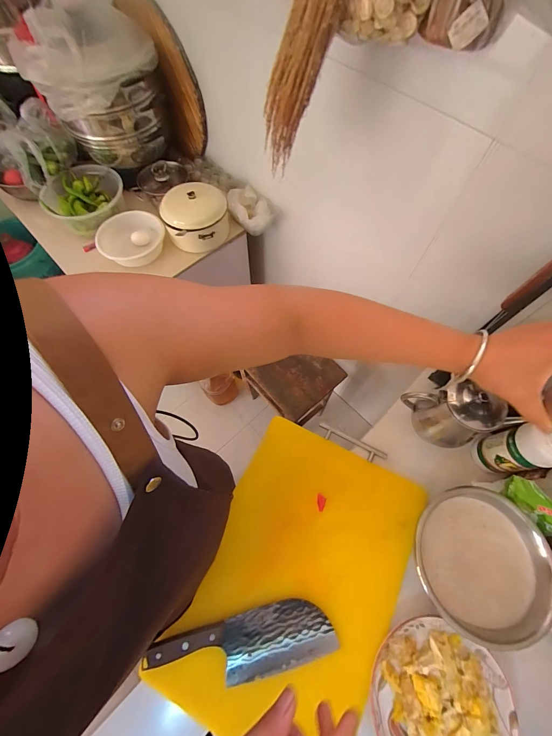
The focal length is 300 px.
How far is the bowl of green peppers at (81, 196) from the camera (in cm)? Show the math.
Edge pixels: (56, 219), (111, 168)
Actual size ≈ 23.1 cm
Size in pixels = √((111 - 56)² + (219 - 168)²) = 75 px
Depth = focal length · actual size / size in pixels = 300 · 23.1 / 75 = 92.4 cm
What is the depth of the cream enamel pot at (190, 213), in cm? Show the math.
Edge pixels: (194, 181), (194, 253)
Actual size ≈ 21.6 cm
Size in pixels = 253 - 181 = 72 px
Depth = focal length · actual size / size in pixels = 300 · 21.6 / 72 = 90.0 cm
